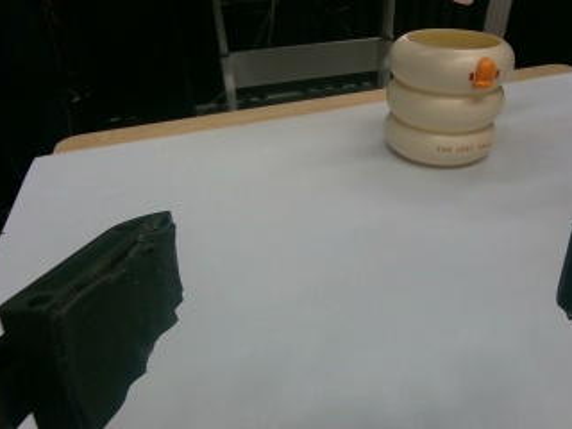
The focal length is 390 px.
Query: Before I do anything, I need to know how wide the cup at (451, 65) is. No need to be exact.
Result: 4 inches
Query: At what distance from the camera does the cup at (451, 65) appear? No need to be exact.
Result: 12 inches
